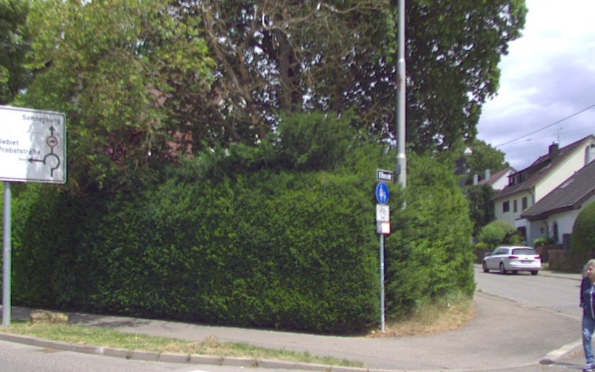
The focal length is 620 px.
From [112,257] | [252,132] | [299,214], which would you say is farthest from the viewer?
[252,132]

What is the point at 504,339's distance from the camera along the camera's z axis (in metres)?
10.8

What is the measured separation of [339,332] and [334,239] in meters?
1.72

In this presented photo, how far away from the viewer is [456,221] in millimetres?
14854

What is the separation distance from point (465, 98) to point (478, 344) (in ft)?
33.4

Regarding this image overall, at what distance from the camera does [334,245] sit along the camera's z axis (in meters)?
11.8

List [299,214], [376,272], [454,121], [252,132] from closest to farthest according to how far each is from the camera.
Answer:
[376,272] < [299,214] < [252,132] < [454,121]

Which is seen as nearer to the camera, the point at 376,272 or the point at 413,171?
the point at 376,272

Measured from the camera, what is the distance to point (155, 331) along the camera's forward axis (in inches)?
482

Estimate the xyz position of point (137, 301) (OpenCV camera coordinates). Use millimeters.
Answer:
(-3961, 2776, 14836)

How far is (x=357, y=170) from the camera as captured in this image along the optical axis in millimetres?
12774

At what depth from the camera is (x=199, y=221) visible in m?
13.8

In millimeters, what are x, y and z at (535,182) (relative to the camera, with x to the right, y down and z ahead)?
(21748, -245, 59055)

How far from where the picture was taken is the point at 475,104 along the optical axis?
1952 cm

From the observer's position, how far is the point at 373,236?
11.7 metres

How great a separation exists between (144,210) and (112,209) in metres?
1.40

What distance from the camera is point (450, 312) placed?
13226 mm

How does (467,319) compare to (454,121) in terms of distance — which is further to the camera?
(454,121)

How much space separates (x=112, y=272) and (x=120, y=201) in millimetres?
1835

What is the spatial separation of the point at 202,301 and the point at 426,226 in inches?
206

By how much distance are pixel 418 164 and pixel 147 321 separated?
7.40m

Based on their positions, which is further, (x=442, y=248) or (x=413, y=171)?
(x=413, y=171)

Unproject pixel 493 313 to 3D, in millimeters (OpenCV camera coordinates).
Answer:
(4335, 2772, 13956)
